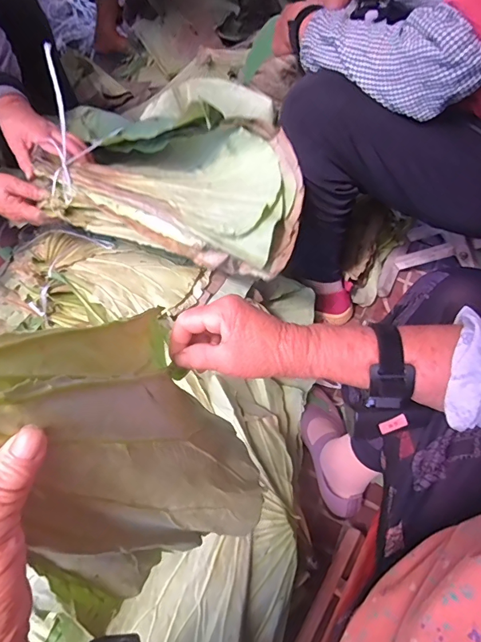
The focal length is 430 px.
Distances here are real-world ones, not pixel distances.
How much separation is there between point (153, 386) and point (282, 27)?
0.667m

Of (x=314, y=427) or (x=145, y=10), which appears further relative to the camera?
(x=145, y=10)

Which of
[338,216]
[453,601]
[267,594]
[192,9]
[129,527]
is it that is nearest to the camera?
[453,601]

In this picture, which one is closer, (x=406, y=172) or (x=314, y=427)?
(x=406, y=172)

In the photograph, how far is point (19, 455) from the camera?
20.8cm

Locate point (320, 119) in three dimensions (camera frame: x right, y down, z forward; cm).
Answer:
(11.0, -27.6, 58.8)

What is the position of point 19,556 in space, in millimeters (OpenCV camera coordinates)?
(-104, 110, 201)

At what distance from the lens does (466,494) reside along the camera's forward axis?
42.9 centimetres

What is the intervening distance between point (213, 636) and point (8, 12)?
4.643ft

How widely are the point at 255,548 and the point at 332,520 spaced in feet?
0.541

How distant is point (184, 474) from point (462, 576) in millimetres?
189

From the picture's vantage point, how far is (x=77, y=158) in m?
0.629

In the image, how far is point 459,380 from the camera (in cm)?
33.3

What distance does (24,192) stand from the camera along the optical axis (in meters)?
0.637

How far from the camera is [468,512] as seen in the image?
43.1 centimetres

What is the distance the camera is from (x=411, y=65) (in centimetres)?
51.7

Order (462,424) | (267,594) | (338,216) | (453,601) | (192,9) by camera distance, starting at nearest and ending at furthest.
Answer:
(453,601)
(462,424)
(267,594)
(338,216)
(192,9)

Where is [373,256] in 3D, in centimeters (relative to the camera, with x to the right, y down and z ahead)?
(30.2, -14.7, 97.7)

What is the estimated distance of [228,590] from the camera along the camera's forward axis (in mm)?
596

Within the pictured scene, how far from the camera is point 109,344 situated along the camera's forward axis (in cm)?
29.8

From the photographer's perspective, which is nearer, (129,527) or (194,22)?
(129,527)

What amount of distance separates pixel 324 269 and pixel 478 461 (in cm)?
47.8

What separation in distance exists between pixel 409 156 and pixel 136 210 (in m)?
0.387
